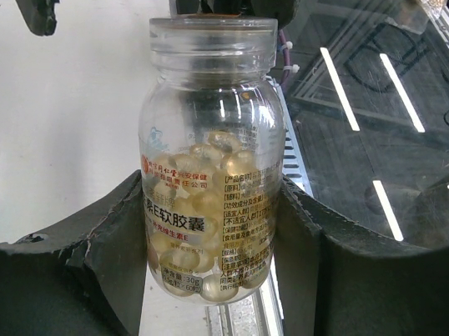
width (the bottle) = 2 inches
